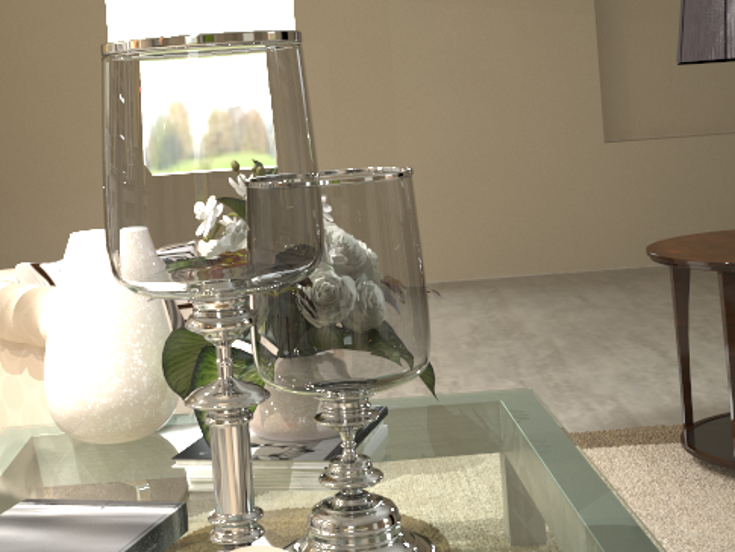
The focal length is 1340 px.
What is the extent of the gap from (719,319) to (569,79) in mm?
1757

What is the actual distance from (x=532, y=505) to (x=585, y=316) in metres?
0.98

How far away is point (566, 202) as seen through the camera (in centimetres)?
649

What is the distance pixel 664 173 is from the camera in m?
6.50

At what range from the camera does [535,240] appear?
6503 mm

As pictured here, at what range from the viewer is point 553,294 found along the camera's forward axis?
5.89 metres

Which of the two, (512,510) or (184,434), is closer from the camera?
(512,510)

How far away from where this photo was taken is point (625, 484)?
309cm

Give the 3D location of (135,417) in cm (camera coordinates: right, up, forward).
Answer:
(-42, -25, 245)

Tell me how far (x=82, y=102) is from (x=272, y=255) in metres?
5.08

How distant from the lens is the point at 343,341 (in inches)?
65.9

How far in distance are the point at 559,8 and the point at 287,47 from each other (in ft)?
16.8

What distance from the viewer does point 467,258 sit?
650 cm

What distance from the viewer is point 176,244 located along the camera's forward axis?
1431 mm

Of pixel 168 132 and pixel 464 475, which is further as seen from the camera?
pixel 464 475

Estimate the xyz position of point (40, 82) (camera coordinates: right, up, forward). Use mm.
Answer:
(-1559, 913, 6280)

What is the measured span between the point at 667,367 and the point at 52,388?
2.39 m

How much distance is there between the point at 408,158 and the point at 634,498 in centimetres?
359

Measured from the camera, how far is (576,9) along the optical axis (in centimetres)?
637

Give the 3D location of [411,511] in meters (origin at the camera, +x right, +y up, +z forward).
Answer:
(0.20, -1.06, 6.31)

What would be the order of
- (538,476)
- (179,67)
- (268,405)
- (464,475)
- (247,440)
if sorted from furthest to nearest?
(464,475)
(538,476)
(268,405)
(247,440)
(179,67)

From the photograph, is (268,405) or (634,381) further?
(634,381)

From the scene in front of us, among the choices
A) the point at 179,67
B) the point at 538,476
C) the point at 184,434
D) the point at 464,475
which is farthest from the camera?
the point at 184,434
